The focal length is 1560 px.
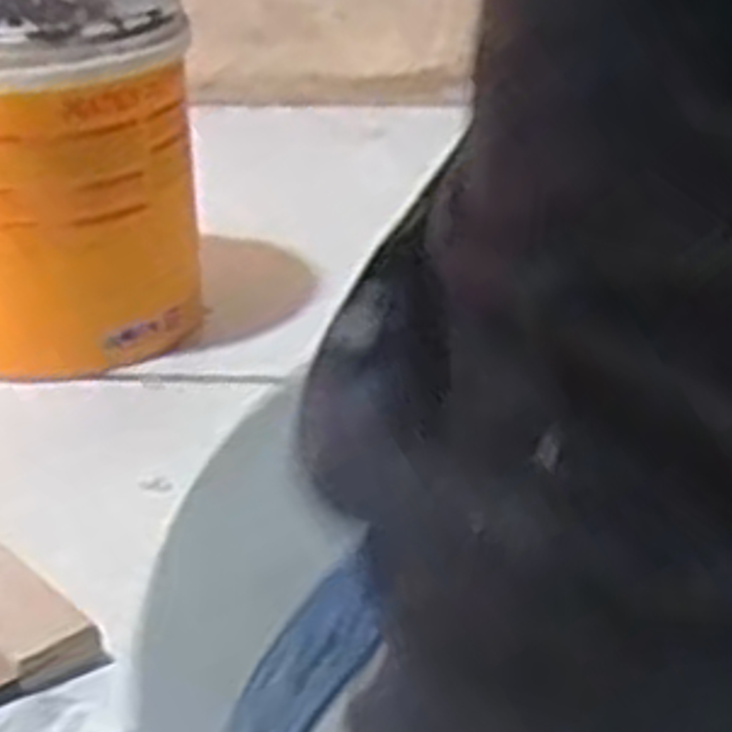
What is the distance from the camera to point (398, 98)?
1.160m

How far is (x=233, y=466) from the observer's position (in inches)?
12.57

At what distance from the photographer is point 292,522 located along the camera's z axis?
12.34 inches

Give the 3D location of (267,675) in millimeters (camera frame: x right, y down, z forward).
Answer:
(-17, 54, 271)

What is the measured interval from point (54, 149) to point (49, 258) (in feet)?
0.171

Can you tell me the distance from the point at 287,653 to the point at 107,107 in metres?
0.499

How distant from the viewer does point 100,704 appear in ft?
1.700

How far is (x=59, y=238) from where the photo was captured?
74.1 centimetres

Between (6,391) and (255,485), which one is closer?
(255,485)

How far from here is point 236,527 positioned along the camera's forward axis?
316mm

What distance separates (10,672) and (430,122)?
63.5cm

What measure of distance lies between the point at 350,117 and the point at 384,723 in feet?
3.065

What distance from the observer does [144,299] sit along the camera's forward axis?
77.0 cm

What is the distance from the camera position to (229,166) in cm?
104.6

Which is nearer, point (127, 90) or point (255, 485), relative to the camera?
point (255, 485)

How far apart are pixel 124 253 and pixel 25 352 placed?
0.068 m

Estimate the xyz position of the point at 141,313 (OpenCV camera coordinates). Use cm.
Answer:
(-11.0, -2.5, 77.3)

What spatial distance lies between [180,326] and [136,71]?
129mm

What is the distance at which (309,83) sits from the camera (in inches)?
46.12

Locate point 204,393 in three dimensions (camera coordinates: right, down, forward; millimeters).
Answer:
(-77, 14, 747)
